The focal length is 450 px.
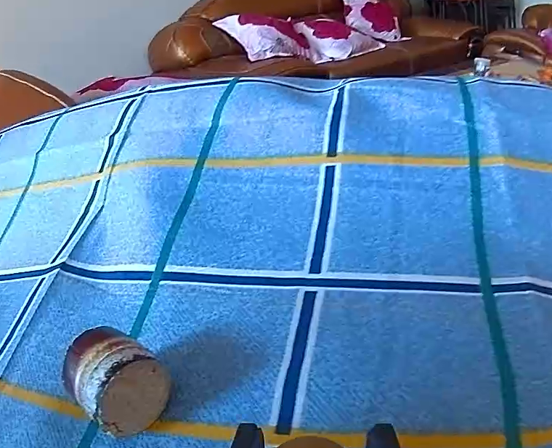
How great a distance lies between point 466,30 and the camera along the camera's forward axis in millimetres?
2800

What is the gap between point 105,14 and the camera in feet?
6.95

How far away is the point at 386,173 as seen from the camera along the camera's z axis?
0.23 meters

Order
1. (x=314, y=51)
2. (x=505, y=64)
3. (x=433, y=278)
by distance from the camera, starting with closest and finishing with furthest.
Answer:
(x=433, y=278), (x=505, y=64), (x=314, y=51)

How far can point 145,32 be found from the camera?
230.4 cm

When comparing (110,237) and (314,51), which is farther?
(314,51)

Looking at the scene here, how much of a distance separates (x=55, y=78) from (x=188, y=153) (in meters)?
2.23

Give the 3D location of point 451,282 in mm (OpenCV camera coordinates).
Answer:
(77, 24, 185)

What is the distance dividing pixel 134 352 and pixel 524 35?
3.36 metres

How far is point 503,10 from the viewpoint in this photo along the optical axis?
10.151ft

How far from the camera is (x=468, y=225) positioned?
8.16 inches

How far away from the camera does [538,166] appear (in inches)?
8.40

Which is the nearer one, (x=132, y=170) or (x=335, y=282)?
(x=335, y=282)

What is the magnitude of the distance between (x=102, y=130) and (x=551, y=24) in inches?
139.10

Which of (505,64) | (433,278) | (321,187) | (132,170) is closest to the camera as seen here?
(433,278)

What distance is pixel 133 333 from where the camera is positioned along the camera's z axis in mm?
191

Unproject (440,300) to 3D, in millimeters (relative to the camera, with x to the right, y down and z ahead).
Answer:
(69, 31, 177)

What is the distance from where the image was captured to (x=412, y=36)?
277.1 cm

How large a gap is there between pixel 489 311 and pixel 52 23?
243.3 centimetres

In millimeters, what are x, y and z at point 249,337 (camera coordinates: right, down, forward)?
(-11, 46, 178)

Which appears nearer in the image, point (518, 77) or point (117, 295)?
point (117, 295)

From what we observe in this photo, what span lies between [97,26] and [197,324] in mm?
2425

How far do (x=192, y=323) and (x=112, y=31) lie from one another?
244.6 cm
